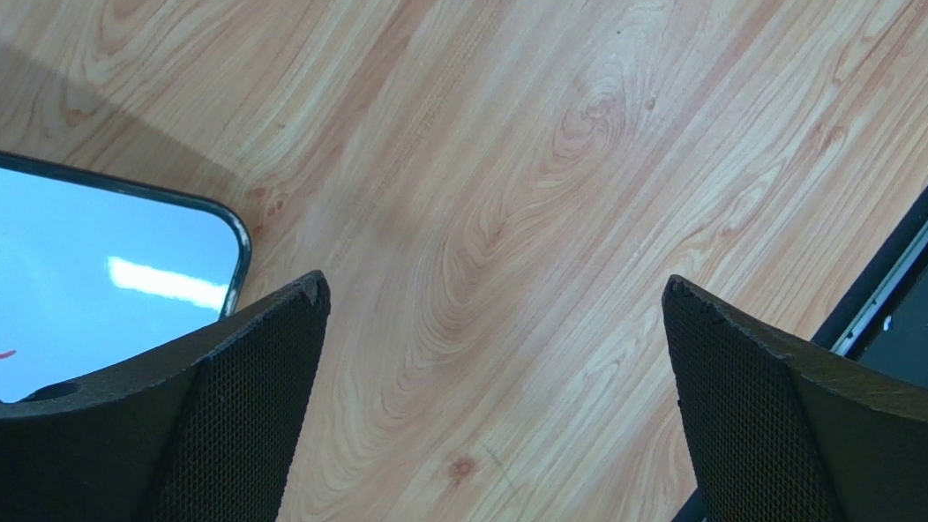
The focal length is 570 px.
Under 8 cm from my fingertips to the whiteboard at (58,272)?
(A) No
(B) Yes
A
